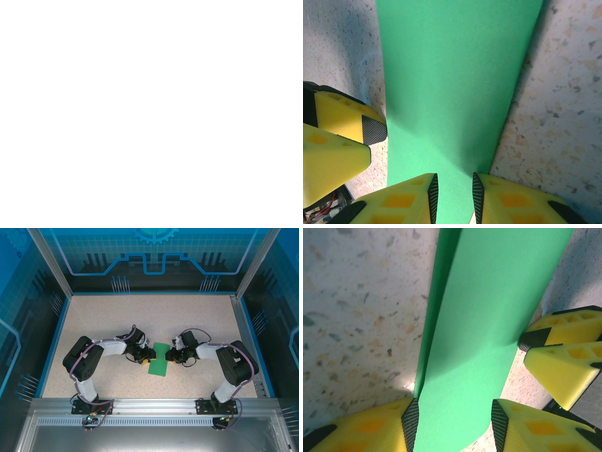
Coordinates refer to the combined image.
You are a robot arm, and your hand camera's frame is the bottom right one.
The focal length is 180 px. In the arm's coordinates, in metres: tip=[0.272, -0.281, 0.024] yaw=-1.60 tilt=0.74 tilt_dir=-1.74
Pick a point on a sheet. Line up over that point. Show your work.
Sheet: at (490, 321)
Going straight down, the gripper lands at: (437, 390)
Offset right in the picture ≈ 0.038 m
Offset up in the picture ≈ 0.031 m
Picture right, in the arm's axes = (cos(yaw), sin(yaw)) = (cos(-1.60), sin(-1.60)) = (-0.029, -1.000)
Picture up, in the arm's axes = (-sin(yaw), cos(yaw)) = (1.000, -0.029)
Move = offset right × picture right + offset up × picture up = 0.038 × (-0.029, -1.000) + 0.031 × (1.000, -0.029) = (0.030, -0.039) m
Goal = tip + move = (0.272, -0.281) + (0.030, -0.039) = (0.302, -0.320) m
Distance to move = √(0.030² + (-0.039)²) = 0.049 m
Lined up before moving (within 0.02 m)? 0.049 ≥ 0.02, so no
